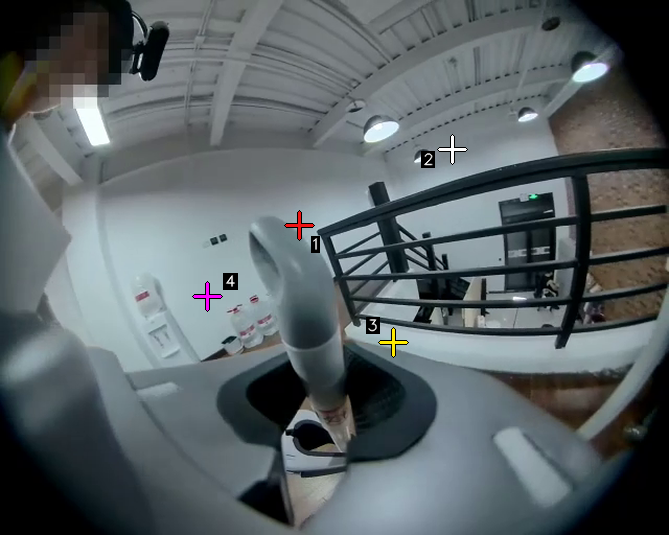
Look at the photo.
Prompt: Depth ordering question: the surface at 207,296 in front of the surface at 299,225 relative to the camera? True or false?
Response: True.

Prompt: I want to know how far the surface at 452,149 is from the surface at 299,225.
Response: Around 512 centimetres.

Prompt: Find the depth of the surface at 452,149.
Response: Around 342 centimetres.

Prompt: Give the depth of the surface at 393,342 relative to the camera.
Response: Around 104 centimetres.

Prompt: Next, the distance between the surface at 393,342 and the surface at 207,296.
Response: Around 206 centimetres.

